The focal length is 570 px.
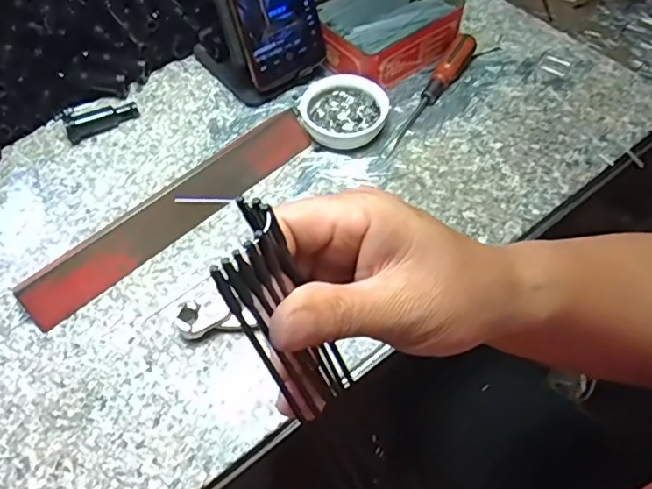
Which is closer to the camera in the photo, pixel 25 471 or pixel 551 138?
pixel 25 471

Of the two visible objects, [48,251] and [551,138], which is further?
[551,138]

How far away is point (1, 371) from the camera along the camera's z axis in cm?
38.4

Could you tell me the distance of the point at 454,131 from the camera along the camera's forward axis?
1.683 ft

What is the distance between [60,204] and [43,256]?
5.2 cm

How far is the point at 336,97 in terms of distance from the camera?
1.714ft

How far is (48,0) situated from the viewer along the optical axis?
1.727 ft

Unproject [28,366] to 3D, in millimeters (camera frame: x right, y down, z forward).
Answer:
(-208, 85, 385)

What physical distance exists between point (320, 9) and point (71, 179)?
28.0cm

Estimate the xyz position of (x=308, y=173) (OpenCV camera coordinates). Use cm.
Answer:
(-1.6, -6.0, 48.7)

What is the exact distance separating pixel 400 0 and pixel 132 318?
0.40 m

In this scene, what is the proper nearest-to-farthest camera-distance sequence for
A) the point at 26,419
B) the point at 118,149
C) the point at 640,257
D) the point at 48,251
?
the point at 640,257
the point at 26,419
the point at 48,251
the point at 118,149

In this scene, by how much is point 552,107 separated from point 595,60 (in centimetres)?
8.1

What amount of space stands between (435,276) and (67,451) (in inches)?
10.70

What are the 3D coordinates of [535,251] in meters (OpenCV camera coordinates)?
(0.097, 0.003, 0.280)

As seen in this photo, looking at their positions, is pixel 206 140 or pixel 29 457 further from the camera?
pixel 206 140

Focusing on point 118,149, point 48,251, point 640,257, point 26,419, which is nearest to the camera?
point 640,257

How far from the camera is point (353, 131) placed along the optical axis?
0.49 m

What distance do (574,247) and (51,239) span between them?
375 mm

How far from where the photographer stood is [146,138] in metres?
0.51

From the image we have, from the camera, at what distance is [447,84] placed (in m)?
0.53

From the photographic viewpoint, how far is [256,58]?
0.50 meters

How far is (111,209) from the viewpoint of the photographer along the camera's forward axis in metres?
0.46
